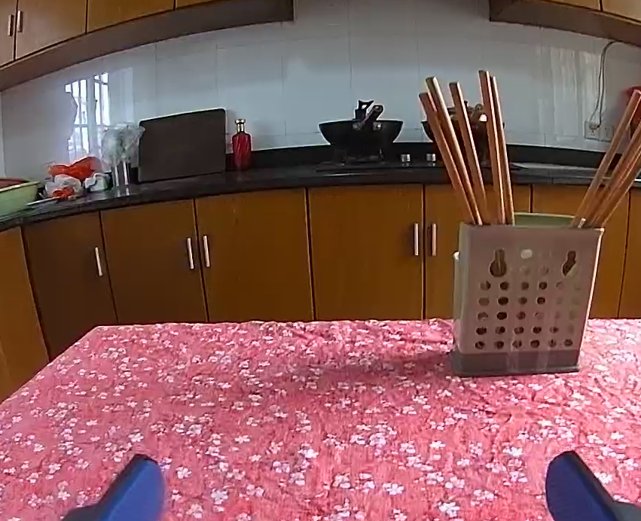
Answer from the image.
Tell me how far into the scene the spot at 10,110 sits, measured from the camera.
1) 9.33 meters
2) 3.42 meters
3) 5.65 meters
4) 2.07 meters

4

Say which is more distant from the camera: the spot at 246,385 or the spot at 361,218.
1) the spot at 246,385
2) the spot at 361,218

2

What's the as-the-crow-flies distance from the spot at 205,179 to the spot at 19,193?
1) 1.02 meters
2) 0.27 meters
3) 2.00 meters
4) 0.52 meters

1

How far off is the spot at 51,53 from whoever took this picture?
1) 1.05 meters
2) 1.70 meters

2

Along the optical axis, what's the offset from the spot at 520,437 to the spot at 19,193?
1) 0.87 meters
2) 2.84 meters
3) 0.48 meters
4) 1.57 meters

4

